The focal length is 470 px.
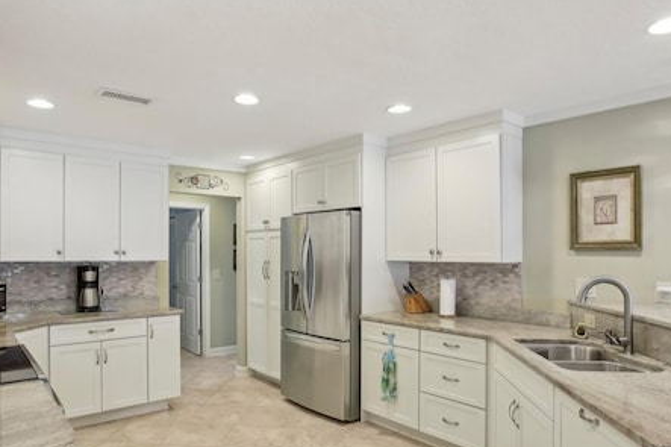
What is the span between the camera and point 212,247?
595cm

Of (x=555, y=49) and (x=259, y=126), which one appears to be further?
(x=259, y=126)

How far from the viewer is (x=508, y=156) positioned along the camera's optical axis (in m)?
3.32

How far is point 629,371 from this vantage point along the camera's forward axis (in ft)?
6.95

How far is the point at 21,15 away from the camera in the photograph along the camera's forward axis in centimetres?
188

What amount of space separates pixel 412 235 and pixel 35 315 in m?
3.04

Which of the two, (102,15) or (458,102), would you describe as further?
(458,102)

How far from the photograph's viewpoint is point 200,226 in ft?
19.1

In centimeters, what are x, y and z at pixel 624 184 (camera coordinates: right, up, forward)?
(178, 23, 300)

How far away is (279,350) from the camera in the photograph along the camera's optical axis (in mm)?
4534

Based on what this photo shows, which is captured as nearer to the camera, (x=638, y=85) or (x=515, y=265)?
(x=638, y=85)

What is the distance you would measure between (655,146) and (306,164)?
101 inches

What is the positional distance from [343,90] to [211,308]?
4.07 meters

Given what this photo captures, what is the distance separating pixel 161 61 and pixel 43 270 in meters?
2.53

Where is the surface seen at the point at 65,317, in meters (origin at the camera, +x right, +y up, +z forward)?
(-2.08, -0.73, 3.47)

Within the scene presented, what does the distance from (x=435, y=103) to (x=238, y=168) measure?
258 centimetres

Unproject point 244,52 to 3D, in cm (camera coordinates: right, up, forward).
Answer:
(-43, 80, 225)

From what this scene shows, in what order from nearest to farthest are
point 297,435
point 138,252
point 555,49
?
1. point 555,49
2. point 297,435
3. point 138,252

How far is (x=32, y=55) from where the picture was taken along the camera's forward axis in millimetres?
2245

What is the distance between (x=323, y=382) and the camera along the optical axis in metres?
3.78

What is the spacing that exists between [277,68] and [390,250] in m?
1.91

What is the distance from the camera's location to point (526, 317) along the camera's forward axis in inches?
131

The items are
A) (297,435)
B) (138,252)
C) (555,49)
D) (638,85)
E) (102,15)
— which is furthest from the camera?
(138,252)
